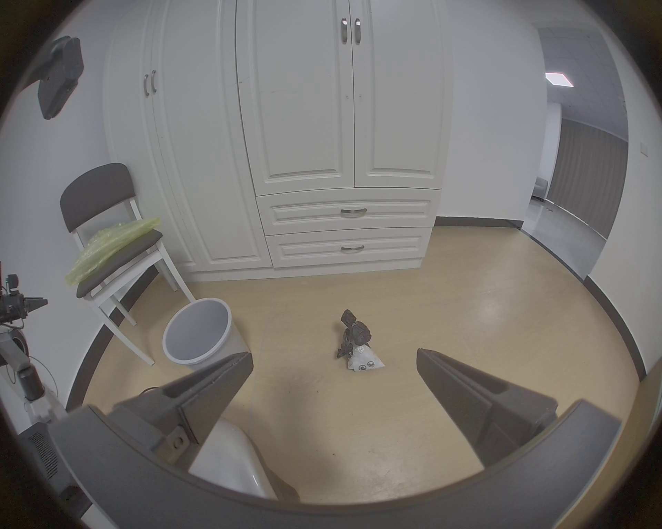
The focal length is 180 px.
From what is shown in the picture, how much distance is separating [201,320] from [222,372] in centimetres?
61.9

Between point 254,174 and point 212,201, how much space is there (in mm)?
229

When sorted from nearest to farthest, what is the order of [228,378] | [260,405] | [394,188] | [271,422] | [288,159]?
1. [228,378]
2. [271,422]
3. [260,405]
4. [288,159]
5. [394,188]

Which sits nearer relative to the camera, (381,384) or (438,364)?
(438,364)

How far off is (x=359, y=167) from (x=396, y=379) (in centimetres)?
76.2

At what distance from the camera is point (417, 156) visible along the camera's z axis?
0.593 meters

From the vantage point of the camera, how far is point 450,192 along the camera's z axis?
1.265 metres

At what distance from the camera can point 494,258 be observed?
100.4 cm

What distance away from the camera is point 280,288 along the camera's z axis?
87.6cm

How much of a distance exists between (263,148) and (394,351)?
0.877 m

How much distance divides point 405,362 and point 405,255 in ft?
1.753

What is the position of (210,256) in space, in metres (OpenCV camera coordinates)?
(-0.629, -0.043, 0.822)

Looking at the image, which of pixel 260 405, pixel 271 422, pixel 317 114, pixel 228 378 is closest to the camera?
pixel 228 378

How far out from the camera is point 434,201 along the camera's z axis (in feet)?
2.306

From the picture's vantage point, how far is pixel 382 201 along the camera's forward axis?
2.312 feet

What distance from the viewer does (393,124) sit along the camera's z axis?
0.523 metres

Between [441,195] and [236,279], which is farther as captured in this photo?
[441,195]

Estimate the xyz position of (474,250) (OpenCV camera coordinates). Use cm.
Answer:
(105.8, -10.8, 109.2)

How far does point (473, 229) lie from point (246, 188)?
181.9 cm

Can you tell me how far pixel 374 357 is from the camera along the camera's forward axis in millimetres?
523

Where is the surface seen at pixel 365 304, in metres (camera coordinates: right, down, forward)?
(0.158, 0.175, 0.776)

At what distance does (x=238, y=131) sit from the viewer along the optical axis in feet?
1.655

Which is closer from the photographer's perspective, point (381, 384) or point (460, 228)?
point (381, 384)
